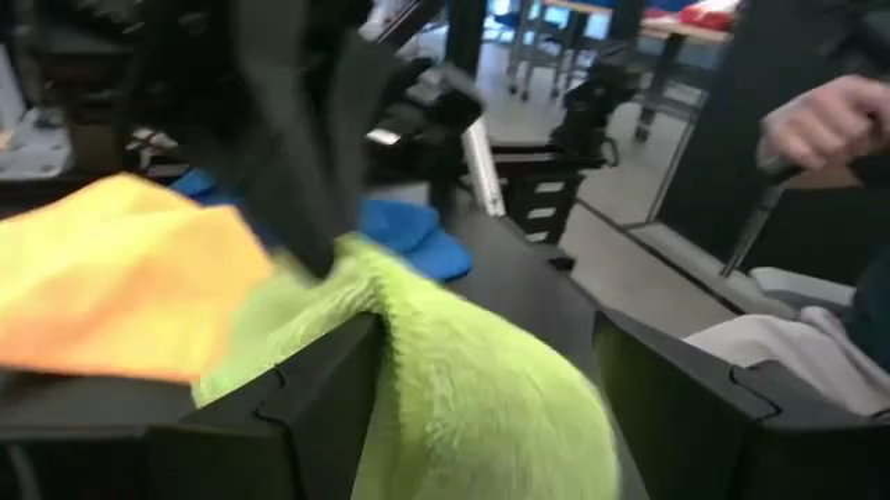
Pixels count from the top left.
Of the right or left border of the picture, which does the orange towel located at <134, 265> sit away from? Answer in JSON. Answer: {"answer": "right"}
If you kept only the pixel columns with index above width / 2, would the part of the orange towel located at <134, 265> still be visible? Answer in JSON. Answer: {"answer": "no"}
